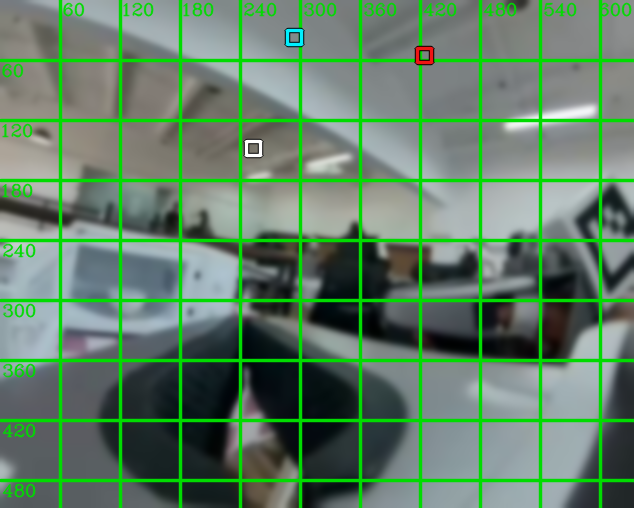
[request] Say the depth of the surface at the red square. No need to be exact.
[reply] Somewhere near 2.5 m.
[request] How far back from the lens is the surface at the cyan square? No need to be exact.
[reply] About 1.7 m from the camera.
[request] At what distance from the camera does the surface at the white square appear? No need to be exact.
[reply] 5.0 m from the camera.
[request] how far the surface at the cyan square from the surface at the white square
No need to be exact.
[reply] Estimated: 3.5 m.
